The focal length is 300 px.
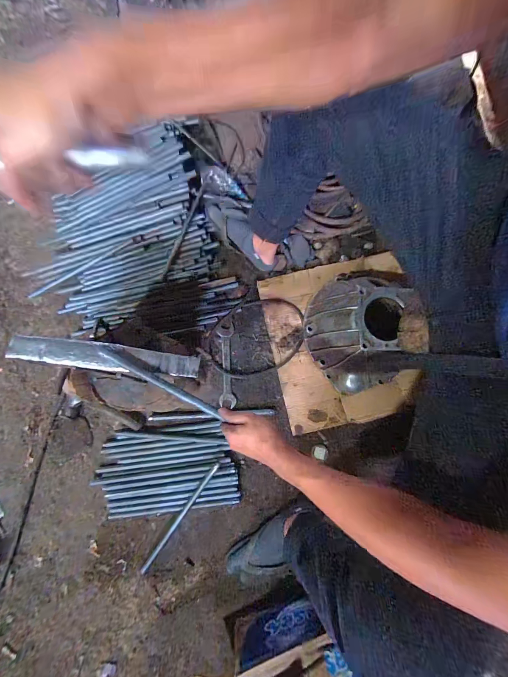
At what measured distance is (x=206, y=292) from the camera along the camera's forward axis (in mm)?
844

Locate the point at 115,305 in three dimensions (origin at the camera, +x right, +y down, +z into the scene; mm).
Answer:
(-382, -90, 830)

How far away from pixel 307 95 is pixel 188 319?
0.647 metres

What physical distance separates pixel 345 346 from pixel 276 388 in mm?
225

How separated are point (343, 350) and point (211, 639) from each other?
73.4 cm

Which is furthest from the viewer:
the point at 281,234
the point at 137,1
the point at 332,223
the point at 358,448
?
the point at 137,1

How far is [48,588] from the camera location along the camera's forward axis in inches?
29.32

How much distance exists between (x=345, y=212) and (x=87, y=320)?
805 millimetres

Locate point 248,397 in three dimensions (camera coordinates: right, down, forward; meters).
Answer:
(-0.016, 0.163, 0.833)

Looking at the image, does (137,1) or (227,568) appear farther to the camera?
(137,1)

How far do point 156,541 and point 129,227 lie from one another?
32.57 inches

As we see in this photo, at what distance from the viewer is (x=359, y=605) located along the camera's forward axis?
0.471 meters

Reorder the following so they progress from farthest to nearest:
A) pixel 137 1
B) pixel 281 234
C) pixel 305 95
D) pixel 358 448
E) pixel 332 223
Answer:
pixel 137 1
pixel 332 223
pixel 358 448
pixel 281 234
pixel 305 95

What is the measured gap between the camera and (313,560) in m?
0.546

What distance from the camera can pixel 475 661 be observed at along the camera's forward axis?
0.407m

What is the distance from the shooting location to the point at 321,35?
0.224 m

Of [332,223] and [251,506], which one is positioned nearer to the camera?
[251,506]

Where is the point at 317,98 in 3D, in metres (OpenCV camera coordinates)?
(0.056, -0.210, 0.264)

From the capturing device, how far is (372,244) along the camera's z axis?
89.2 centimetres

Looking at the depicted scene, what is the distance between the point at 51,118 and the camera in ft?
0.627

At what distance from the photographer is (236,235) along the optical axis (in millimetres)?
871

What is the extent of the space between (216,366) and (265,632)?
1.929 ft

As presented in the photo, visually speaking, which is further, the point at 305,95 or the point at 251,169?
the point at 251,169
